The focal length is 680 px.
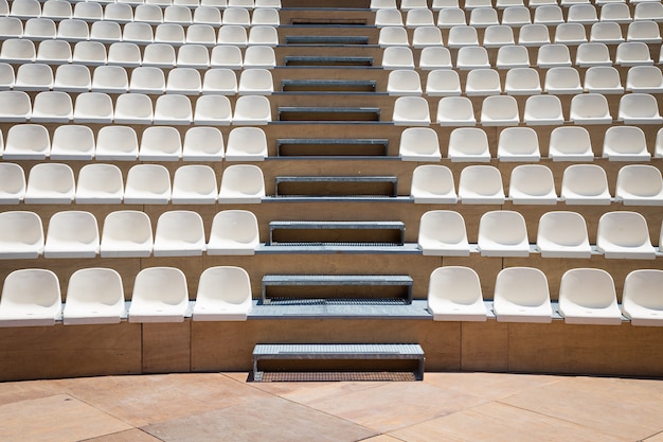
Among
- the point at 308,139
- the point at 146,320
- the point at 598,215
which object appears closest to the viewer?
the point at 146,320

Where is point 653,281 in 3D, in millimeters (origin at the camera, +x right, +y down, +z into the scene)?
(1859, 348, 3898)

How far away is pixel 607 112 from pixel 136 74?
13.4 feet

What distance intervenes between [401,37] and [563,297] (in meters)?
4.13

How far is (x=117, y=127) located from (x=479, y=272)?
286 cm

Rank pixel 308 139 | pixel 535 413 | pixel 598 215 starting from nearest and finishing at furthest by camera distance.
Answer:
1. pixel 535 413
2. pixel 598 215
3. pixel 308 139

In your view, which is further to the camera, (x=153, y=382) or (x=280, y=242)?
(x=280, y=242)

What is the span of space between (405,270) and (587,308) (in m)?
1.10

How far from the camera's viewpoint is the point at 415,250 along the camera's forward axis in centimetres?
432

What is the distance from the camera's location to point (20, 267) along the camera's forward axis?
4.08m

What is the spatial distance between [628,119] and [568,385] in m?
2.82

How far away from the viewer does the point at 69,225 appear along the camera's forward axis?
4.22m

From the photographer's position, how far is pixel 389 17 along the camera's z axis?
767 cm

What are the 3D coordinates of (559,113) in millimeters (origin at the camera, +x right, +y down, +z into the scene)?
(1894, -888, 5613)

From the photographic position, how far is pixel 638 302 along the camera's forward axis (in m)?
3.91

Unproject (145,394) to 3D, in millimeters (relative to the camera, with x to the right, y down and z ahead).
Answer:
(-937, 876, 3410)

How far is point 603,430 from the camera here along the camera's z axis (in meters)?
2.96

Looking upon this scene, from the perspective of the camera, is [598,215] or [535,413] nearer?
[535,413]

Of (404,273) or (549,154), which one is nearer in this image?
(404,273)

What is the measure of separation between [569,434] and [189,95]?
4327 millimetres

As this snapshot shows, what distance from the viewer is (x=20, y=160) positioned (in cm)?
486

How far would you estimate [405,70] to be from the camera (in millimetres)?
6219

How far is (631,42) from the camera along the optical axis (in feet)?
21.7
